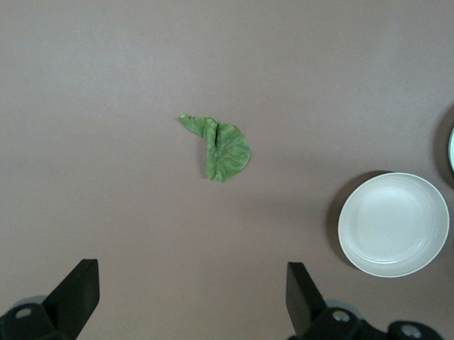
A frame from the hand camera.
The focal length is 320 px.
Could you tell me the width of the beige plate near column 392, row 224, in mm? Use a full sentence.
The span of the beige plate near column 392, row 224 from edge to edge is 202 mm.

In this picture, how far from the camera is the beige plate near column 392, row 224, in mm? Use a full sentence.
The beige plate near column 392, row 224 sits 591 mm from the camera.

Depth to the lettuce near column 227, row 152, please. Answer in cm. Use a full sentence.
In this image, the depth of the lettuce near column 227, row 152 is roughly 58 cm.

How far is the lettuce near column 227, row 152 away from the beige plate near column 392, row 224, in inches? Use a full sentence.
Measured in 3D, the distance from the lettuce near column 227, row 152 to the beige plate near column 392, row 224 is 13 in.

